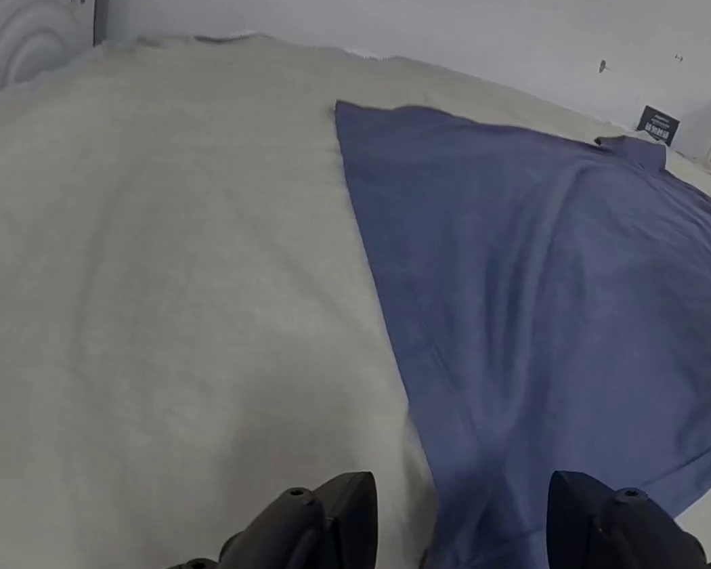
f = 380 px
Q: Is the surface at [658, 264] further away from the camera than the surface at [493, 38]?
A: nope
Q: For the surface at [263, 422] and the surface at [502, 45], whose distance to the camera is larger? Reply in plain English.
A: Depth comparison of the surface at [263, 422] and the surface at [502, 45]: the farther is the surface at [502, 45].
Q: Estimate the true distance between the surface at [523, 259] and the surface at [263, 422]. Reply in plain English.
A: The surface at [523, 259] and the surface at [263, 422] sit about 19.2 centimeters from each other.
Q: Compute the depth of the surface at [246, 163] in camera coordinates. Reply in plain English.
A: The range from the camera to the surface at [246, 163] is 30.3 centimeters.
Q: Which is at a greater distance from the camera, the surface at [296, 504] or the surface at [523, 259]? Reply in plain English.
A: Between the surface at [296, 504] and the surface at [523, 259], the object deeper in the scene is the surface at [523, 259].
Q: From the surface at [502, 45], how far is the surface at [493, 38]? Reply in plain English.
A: The distance of the surface at [502, 45] from the surface at [493, 38] is about 3.5 centimeters.
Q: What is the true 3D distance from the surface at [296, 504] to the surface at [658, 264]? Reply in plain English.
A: The direct distance between the surface at [296, 504] and the surface at [658, 264] works out to 34.1 centimeters.
